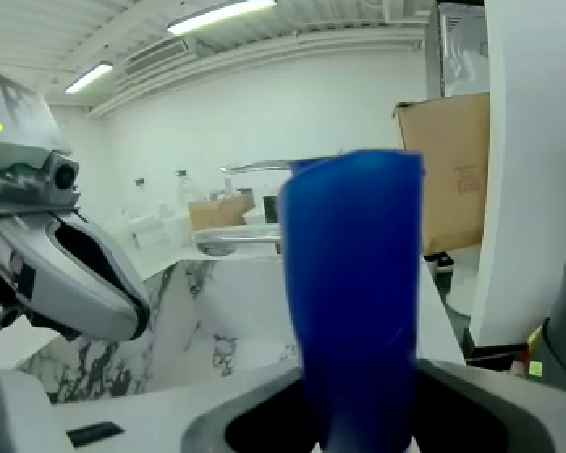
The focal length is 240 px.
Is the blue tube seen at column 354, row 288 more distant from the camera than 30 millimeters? Yes.
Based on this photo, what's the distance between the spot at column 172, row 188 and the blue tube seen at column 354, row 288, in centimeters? About 480.5 centimeters.
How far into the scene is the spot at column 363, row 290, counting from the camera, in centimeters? About 6.3 centimeters.
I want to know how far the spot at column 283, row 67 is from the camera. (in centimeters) About 317.1 centimeters.
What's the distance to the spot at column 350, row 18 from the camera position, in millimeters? About 2471 millimeters.
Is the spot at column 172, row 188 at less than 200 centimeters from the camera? No.
